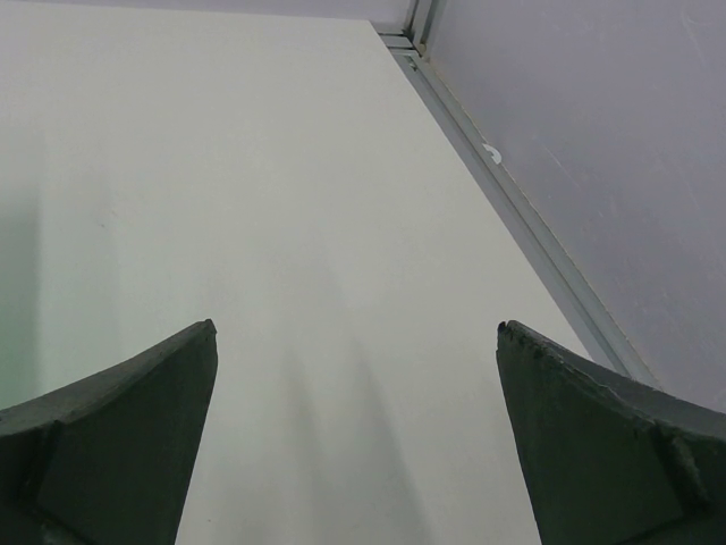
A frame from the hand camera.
Tell me how much more distant pixel <689, 265> is than pixel <656, 459>. Roughly is fine.
Answer: approximately 0.25m
From the camera's viewpoint, is pixel <169, 285> closer in than pixel <599, 39>? Reply YES or NO.
Answer: YES
So how far away from us is pixel <1, 312> in this picture? Roughly is fine.
Answer: approximately 0.24m
